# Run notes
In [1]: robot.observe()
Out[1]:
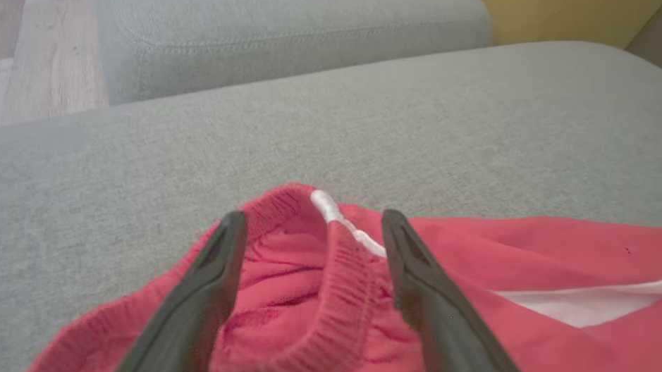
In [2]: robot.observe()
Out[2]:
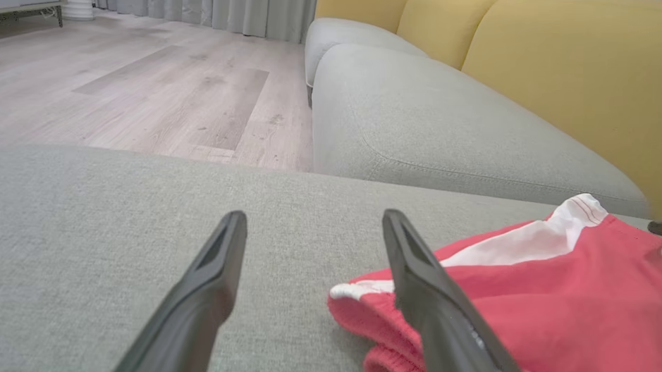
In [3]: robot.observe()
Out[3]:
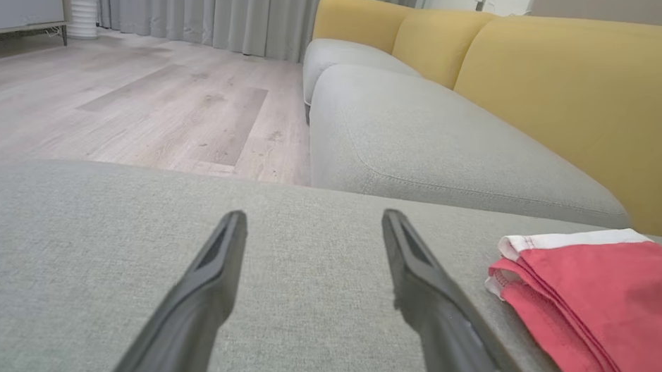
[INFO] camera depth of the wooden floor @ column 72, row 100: 1428 mm
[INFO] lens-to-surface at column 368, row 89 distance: 1017 mm
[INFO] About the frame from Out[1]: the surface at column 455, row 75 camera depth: 320 mm
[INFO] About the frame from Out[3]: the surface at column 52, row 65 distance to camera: 1793 mm
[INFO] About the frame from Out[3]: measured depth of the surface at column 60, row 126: 1191 mm
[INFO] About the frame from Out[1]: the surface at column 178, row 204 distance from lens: 176 mm
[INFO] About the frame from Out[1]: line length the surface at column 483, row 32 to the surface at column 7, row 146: 599 mm
